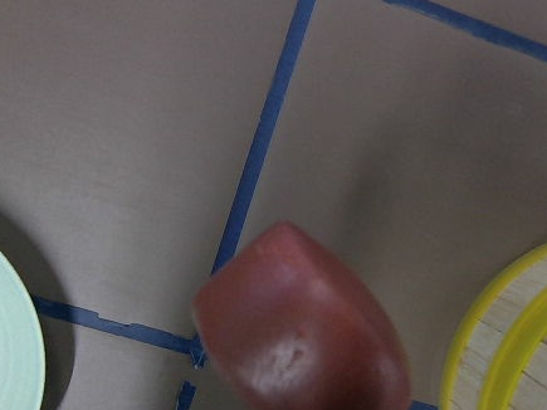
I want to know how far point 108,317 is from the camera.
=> 14.0 inches
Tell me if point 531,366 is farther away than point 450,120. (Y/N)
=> N
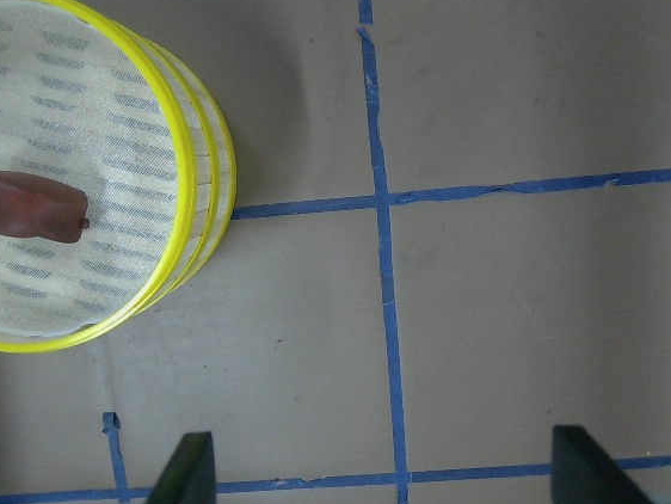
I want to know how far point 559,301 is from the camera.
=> 17.5 inches
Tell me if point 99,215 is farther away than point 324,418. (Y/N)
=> N
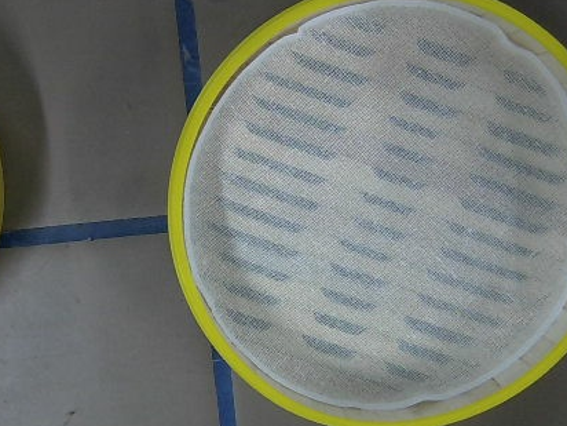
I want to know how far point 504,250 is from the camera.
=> 14.1 inches
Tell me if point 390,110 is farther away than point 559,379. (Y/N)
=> N
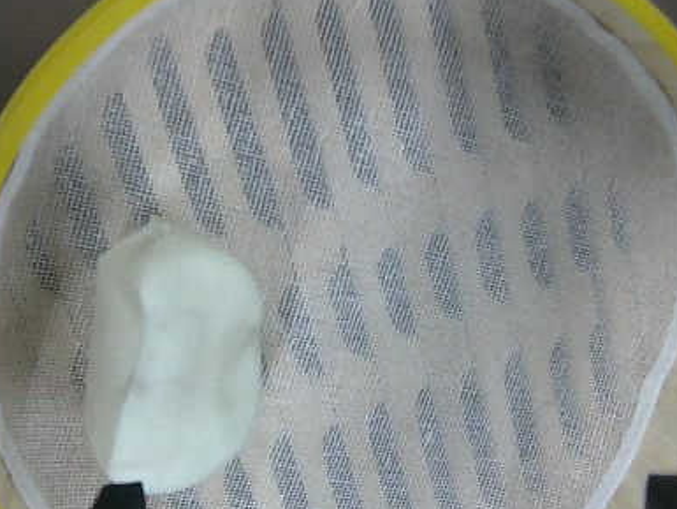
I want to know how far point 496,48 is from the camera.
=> 9.1 inches
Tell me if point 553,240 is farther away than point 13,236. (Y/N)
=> Y
